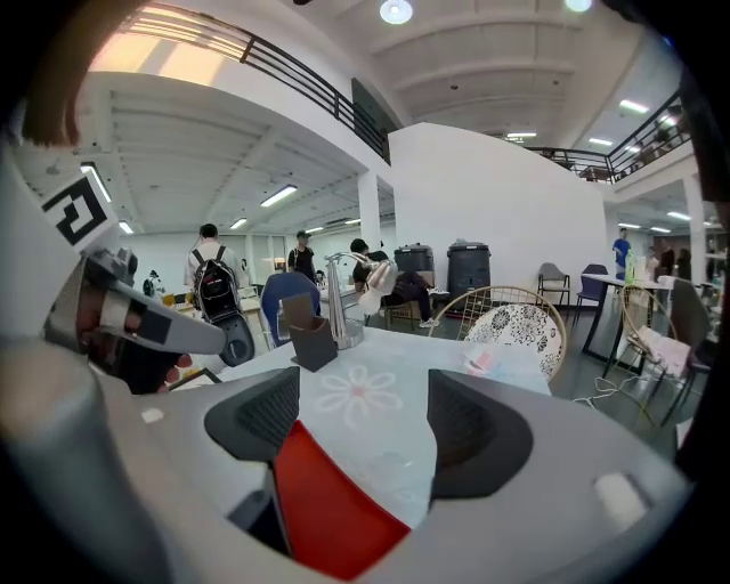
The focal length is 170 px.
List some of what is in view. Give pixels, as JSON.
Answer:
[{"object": "tray", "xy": [324, 502]}]

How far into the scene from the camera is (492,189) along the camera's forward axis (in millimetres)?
2090

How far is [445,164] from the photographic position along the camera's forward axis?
239.4 cm

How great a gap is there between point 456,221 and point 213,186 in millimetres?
4415

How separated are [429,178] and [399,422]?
132.46 inches

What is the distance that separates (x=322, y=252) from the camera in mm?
5529

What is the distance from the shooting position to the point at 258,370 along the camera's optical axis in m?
0.34

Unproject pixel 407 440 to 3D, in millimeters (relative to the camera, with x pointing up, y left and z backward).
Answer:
(-196, -58, -175)

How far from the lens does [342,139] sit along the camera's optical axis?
1.85m

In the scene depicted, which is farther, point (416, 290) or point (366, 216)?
point (366, 216)

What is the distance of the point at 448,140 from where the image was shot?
2269mm

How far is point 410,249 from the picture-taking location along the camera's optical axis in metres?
2.39

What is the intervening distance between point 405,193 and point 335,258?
3.07m

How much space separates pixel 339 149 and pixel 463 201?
6.619ft

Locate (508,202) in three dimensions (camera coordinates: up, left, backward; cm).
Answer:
(130.3, -220.4, -199.9)

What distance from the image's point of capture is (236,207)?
136.57 inches

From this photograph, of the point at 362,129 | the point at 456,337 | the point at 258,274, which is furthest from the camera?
the point at 258,274

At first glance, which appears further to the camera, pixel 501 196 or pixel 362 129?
pixel 362 129
